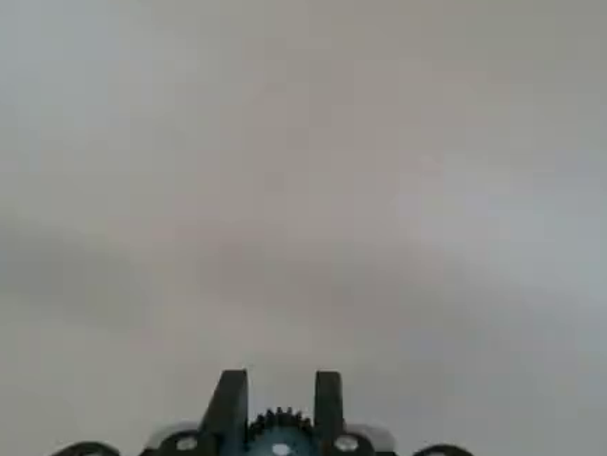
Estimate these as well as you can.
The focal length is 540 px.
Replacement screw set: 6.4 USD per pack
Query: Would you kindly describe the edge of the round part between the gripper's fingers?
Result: Toothed, with small notches
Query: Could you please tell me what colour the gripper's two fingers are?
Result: The gripper's two fingers are black.
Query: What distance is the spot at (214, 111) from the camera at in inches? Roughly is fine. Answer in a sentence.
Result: The image puts the spot at (214, 111) at a depth of 10 in.
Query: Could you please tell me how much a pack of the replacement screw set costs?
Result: 6.4 USD
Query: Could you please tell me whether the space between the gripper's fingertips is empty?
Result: Yes, it's empty.
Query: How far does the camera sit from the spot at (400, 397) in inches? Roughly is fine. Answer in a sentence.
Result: The camera is separated from the spot at (400, 397) by 12 in.
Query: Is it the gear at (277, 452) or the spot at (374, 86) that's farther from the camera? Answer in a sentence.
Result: When the gear at (277, 452) and the spot at (374, 86) are compared by camera distance, the farther is the spot at (374, 86).
